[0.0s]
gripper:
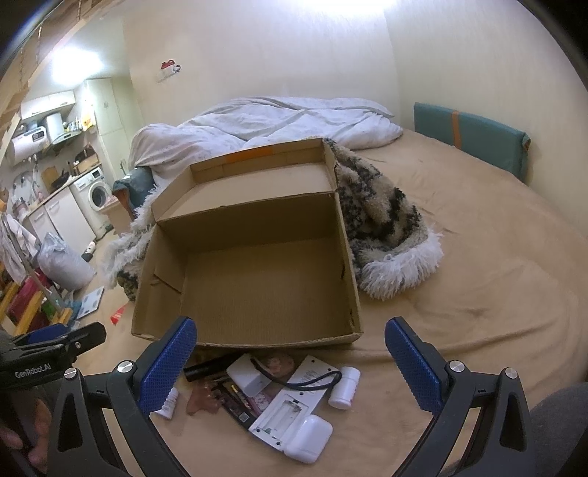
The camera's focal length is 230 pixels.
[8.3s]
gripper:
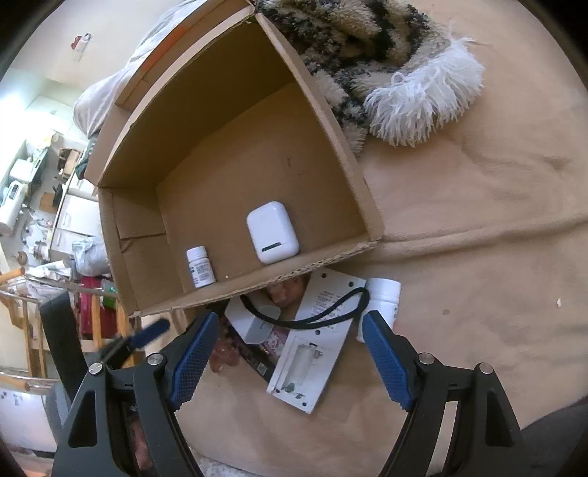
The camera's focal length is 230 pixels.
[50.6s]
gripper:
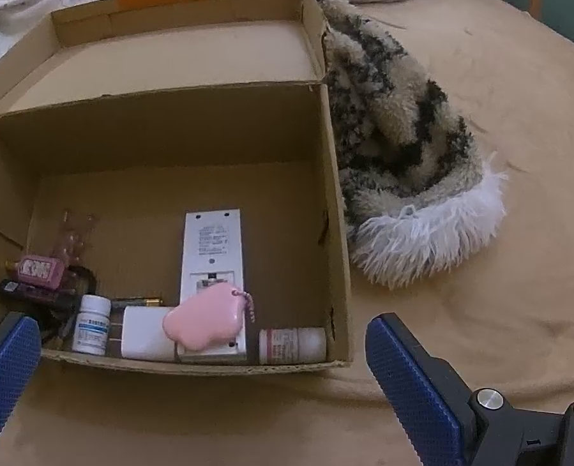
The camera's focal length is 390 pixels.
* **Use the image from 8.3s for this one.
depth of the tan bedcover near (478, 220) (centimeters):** 13
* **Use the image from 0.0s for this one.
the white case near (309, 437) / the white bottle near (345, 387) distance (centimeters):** 7
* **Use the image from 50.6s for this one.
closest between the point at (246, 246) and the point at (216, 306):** point at (216, 306)
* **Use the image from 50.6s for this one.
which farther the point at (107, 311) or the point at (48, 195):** point at (48, 195)
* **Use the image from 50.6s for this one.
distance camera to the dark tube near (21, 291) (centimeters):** 27
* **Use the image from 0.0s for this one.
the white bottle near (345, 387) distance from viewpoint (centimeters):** 21
